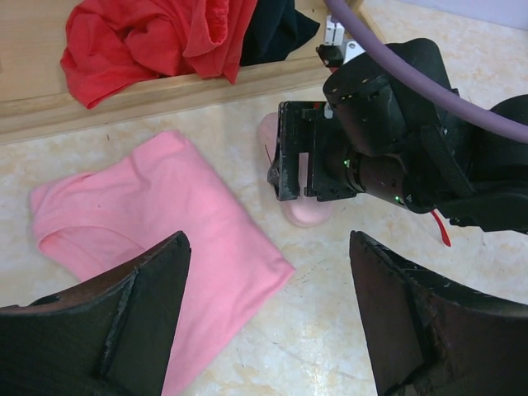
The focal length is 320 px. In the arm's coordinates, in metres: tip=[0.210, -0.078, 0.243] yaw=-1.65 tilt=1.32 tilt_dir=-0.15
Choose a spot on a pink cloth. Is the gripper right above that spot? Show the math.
Pink cloth: at (97, 219)
Where the gripper would land: (220, 300)
Error right in the picture ≈ -0.133 m
Error up in the picture ≈ 0.077 m
Picture right, in the arm's axes = (cos(yaw), sin(yaw)) = (cos(-1.65), sin(-1.65)) = (-0.079, -0.997)
Picture up, in the arm's axes = (-sin(yaw), cos(yaw)) = (0.997, -0.079)
Move = error right × picture right + error up × picture up = -0.133 × (-0.079, -0.997) + 0.077 × (0.997, -0.079) = (0.087, 0.127) m
Target = tip + move = (0.210, -0.078) + (0.087, 0.127) = (0.297, 0.049) m
Distance to move = √(0.087² + 0.127²) = 0.154 m
Lined up (within 0.02 m)? 0.154 ≥ 0.02, so no
